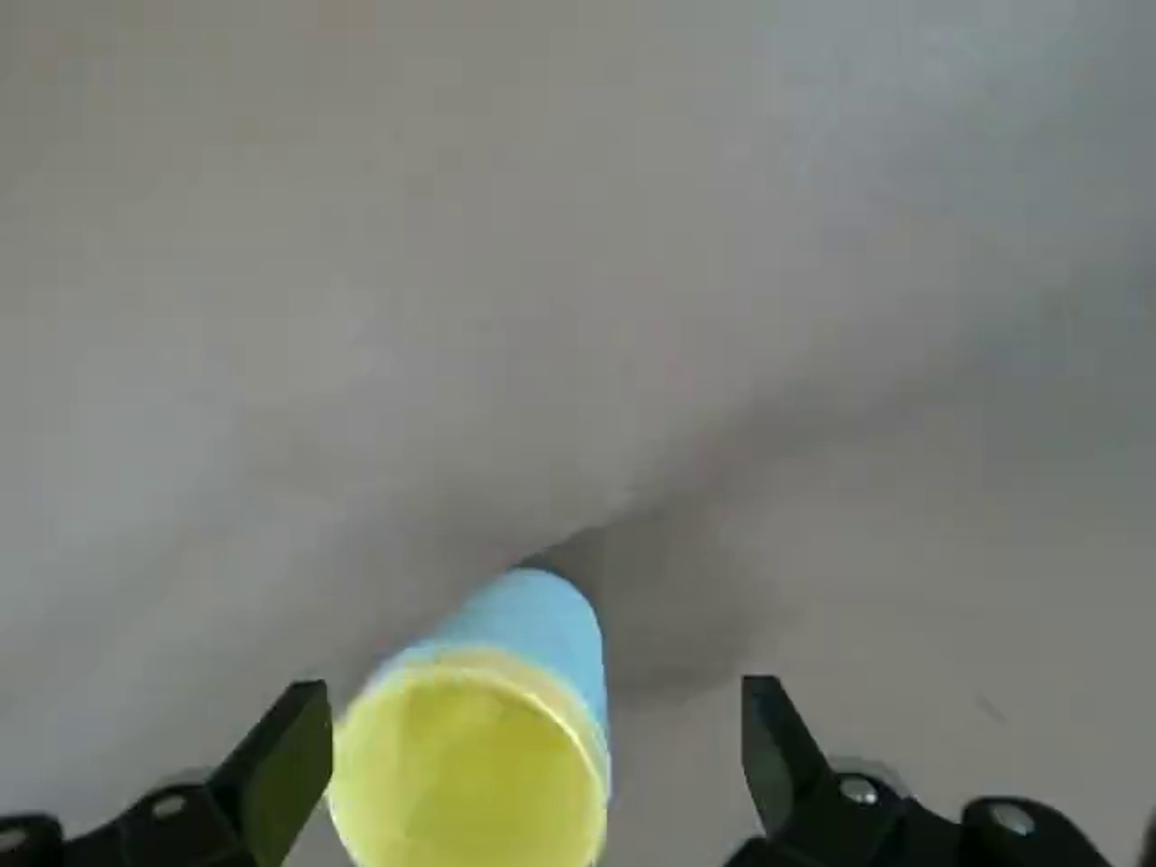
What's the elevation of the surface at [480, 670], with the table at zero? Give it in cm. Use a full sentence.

Relative to the table, the height of the surface at [480, 670] is 11 centimetres.

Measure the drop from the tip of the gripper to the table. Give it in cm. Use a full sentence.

The fingertips are 12 centimetres off the table.

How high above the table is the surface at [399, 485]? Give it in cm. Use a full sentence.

The surface at [399, 485] is 0 centimetres above the table.

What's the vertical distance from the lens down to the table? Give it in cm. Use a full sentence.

The lens's height over the table is 26 centimetres.

